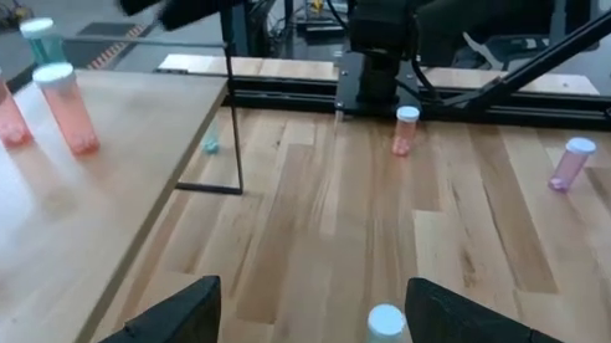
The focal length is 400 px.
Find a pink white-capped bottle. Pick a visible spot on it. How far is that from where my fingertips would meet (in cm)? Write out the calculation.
Where the fingertips would meet: pixel (322, 297), depth ~ 11.0 cm
Pink white-capped bottle: pixel (54, 75), depth ~ 29.8 cm
Ahead = object depth - fingertip depth = 29.8 - 11.0 = 18.8 cm
Right of the fingertips ~ -18.3 cm
Down from the fingertips ~ -13.3 cm
Distance = sqrt(ahead**2 + right**2 + down**2) = sqrt(18.8**2 + (-18.3)**2 + (-13.3)**2) = 29.4 cm
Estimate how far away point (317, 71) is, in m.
0.714
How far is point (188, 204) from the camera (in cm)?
48.2
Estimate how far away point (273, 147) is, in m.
0.561
